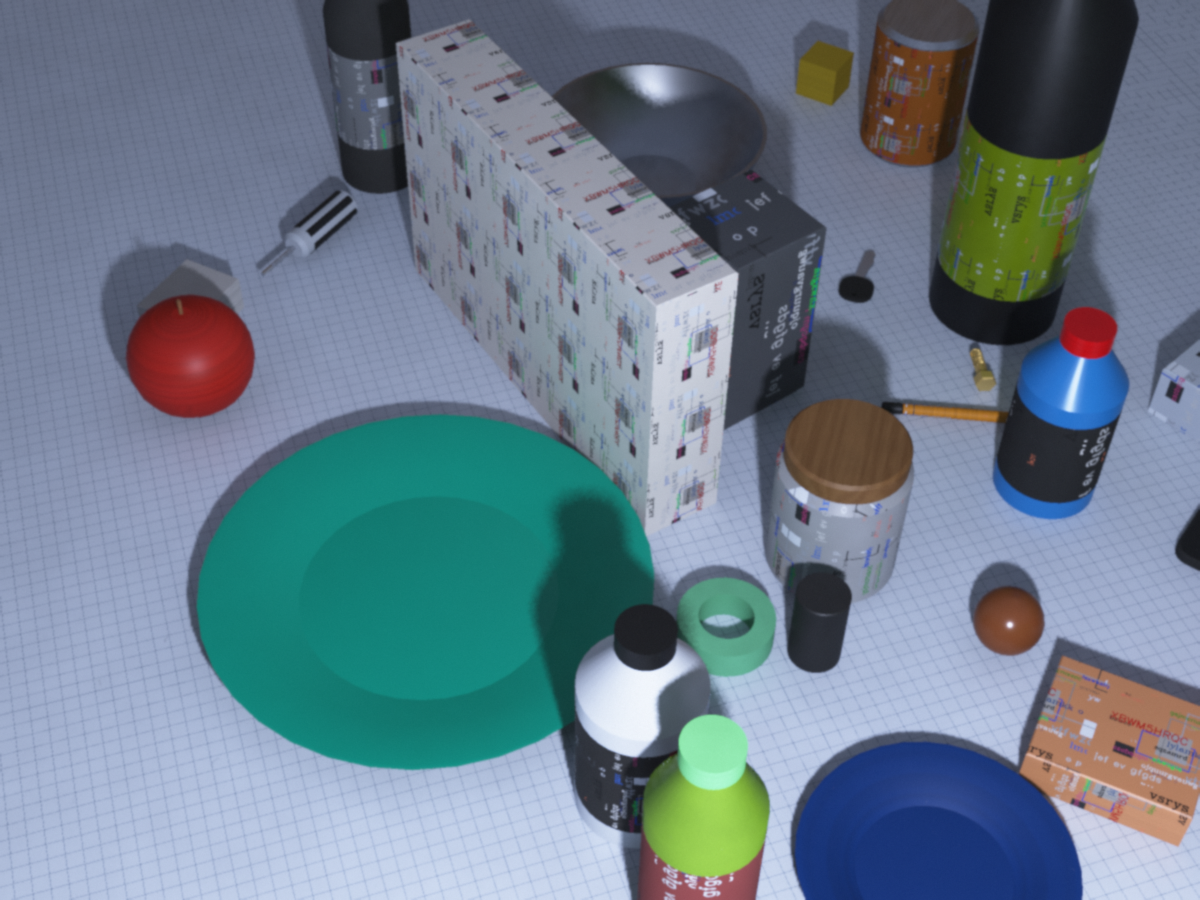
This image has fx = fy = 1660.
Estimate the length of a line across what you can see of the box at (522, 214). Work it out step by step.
Actual span ~ 31.3 cm
Edge pixels: (399, 76), (721, 438)
Apparent span = sqrt((721 - 399)**2 + (438 - 76)**2) = 484 px
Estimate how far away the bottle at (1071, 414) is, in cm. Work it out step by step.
Actual span ~ 6.1 cm
Edge pixels: (1013, 395), (1115, 429)
Apparent span = sqrt((1115 - 1013)**2 + (429 - 395)**2) = 108 px
Depth = focal length * actual span / apparent span = 1660 * 6.1 / 108 = 93.8 cm
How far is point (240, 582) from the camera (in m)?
0.961
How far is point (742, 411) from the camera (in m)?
1.070
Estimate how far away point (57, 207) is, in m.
1.219
